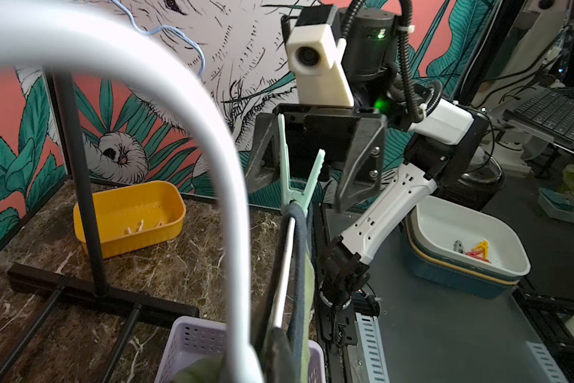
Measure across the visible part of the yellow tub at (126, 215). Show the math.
Actual size ≈ 16.6 cm
Edge pixels: (135, 184), (147, 246)
Size in pixels = √((147 − 135)² + (246 − 184)²) = 63 px
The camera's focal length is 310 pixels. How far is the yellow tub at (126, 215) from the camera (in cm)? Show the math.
Depth = focal length × actual size ÷ size in pixels = 310 × 16.6 ÷ 63 = 81.7 cm
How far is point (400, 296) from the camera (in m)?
0.717
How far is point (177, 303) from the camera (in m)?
0.594
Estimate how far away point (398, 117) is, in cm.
36.4
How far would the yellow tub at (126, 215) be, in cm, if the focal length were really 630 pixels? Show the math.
Depth = focal length × actual size ÷ size in pixels = 630 × 16.6 ÷ 63 = 166.0 cm
